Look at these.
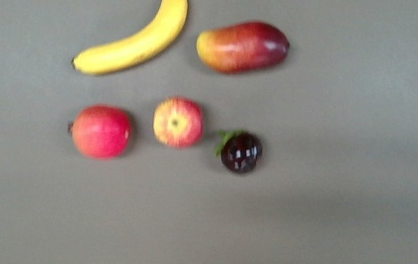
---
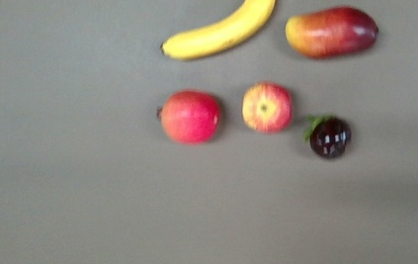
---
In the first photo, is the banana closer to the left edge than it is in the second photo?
yes

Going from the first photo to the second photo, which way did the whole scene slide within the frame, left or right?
right

